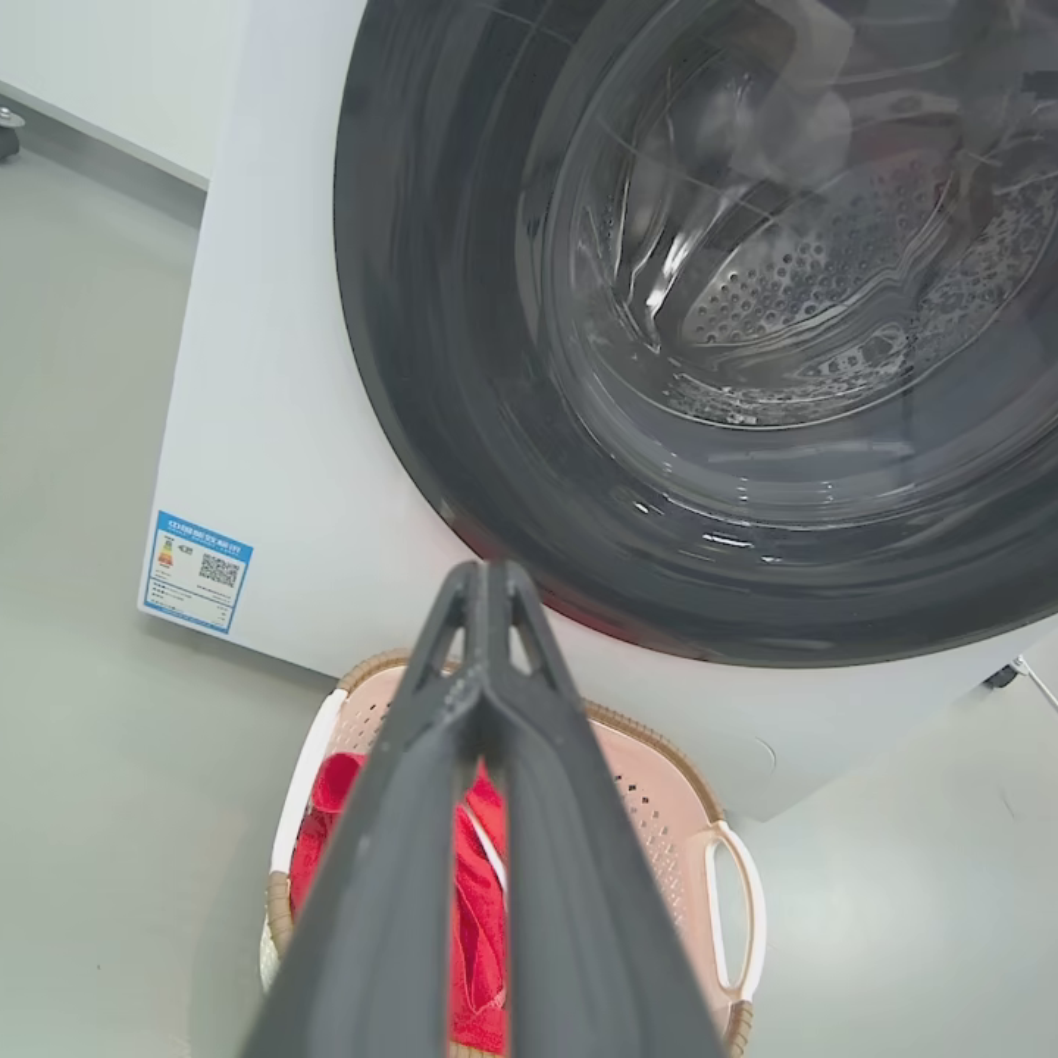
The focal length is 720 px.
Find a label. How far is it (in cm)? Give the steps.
Location: (196, 567)
Edge pixels: (150, 559), (241, 587)
Size in pixels = √((241 − 150)² + (587 − 559)²) = 95 px
Physical size ≈ 7.2 cm
Distance from the camera = focal length × physical size / size in pixels = 720 × 7.2 / 95 = 54.6 cm
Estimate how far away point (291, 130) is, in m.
0.341
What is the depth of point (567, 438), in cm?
41.6
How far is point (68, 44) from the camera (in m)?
0.955
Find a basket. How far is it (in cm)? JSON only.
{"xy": [672, 805], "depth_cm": 52.4}
